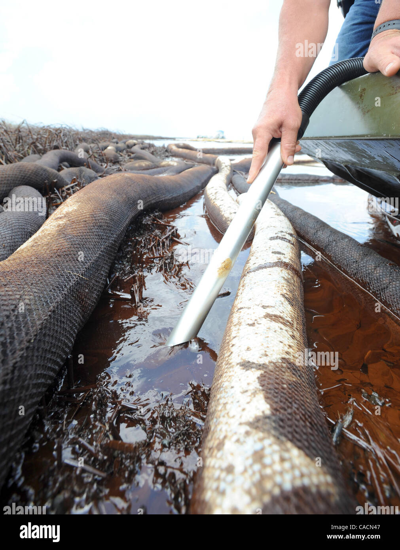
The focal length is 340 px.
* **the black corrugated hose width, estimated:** 4.6 cm
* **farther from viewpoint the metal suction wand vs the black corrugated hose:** The black corrugated hose
